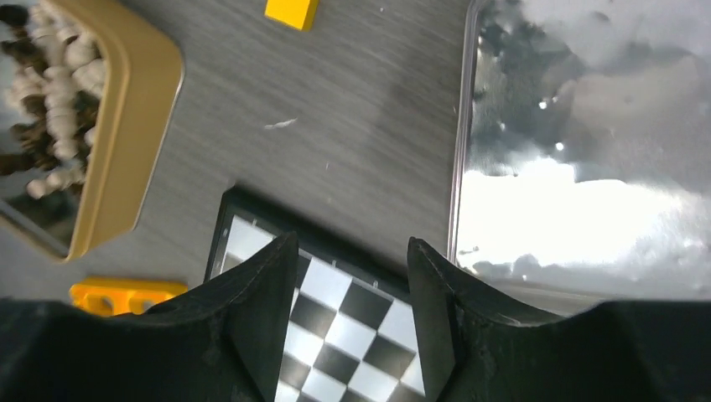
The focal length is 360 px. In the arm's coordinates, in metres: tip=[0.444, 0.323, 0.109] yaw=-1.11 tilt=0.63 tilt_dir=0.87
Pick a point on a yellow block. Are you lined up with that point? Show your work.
Yellow block: pixel (105, 296)
Going straight down, the gripper lands at: (392, 186)
Gap right in the image: about -0.284 m
Gap up in the image: about -0.138 m
Image right, in the arm's axes = (cos(yaw), sin(yaw)) = (cos(-1.11), sin(-1.11)) = (0.445, -0.896)
Image up, in the arm's axes = (-sin(yaw), cos(yaw)) = (0.896, 0.445)
Move = gap right * image right + gap up * image up = -0.284 * (0.445, -0.896) + (-0.138) * (0.896, 0.445) = (-0.250, 0.193) m
Target = tip + move = (0.444, 0.323) + (-0.250, 0.193) = (0.194, 0.516) m
Distance to move = sqrt((-0.250)^2 + 0.193^2) = 0.316 m
Lined up (within 0.02 m)? 0.316 >= 0.02, so no
